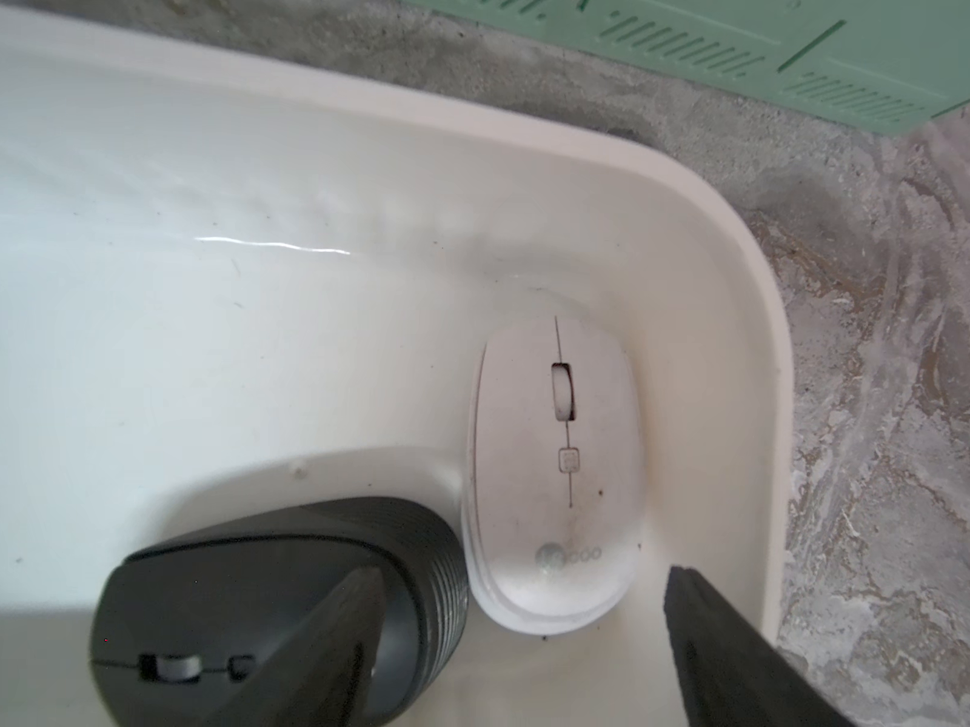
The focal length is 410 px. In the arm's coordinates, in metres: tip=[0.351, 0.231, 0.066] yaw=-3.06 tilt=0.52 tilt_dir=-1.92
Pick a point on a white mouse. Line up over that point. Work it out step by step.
White mouse: pixel (553, 503)
Going straight down, the gripper lands at: (511, 545)
Gap right in the picture ≈ 0.013 m
Gap up in the picture ≈ 0.010 m
Picture right, in the arm's axes = (cos(yaw), sin(yaw)) = (cos(-3.06), sin(-3.06)) = (-0.997, -0.082)
Picture up, in the arm's axes = (-sin(yaw), cos(yaw)) = (0.082, -0.997)
Move = gap right · picture right + gap up · picture up = 0.013 · (-0.997, -0.082) + 0.010 · (0.082, -0.997) = (-0.012, -0.011) m
Target = tip + move = (0.351, 0.231) + (-0.012, -0.011) = (0.339, 0.220) m
Distance to move = √((-0.012)² + (-0.011)²) = 0.016 m
Lined up already (within 0.02 m)? 0.016 < 0.02, so yes
